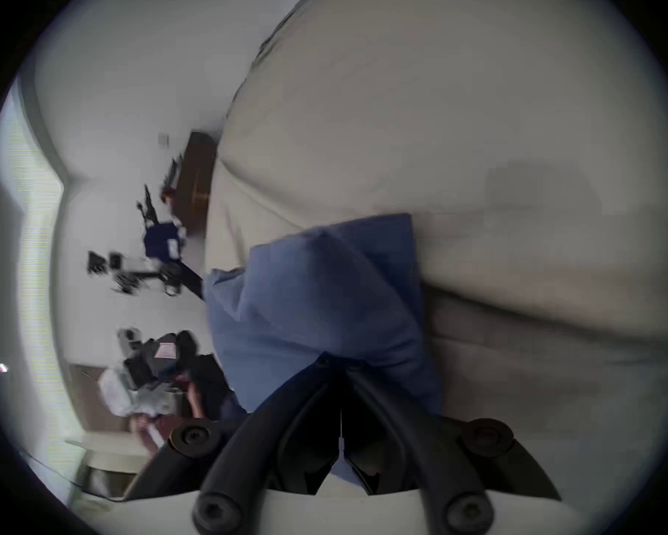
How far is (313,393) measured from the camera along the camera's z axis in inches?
2.83

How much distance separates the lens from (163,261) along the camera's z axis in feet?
3.79

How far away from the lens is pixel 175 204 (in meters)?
1.21

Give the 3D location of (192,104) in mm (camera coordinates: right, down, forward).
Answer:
(-991, -1108, 943)

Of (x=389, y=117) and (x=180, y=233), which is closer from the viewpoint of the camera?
(x=389, y=117)

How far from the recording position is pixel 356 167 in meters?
0.12

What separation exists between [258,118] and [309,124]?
0.24 metres

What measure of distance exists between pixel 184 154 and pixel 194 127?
0.24 metres

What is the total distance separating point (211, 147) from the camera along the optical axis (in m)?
1.36

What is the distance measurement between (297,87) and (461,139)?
0.773ft

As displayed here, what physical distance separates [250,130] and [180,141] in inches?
64.90

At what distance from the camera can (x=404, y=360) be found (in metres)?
0.09

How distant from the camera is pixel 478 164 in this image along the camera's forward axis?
6.6cm

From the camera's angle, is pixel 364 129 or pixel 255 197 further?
pixel 255 197

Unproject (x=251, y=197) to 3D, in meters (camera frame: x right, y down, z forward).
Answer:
(-0.123, -0.103, 0.288)

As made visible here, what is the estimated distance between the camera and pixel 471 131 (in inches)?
2.56

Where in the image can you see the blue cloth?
(323, 284)

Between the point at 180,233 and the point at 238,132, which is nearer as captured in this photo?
the point at 238,132
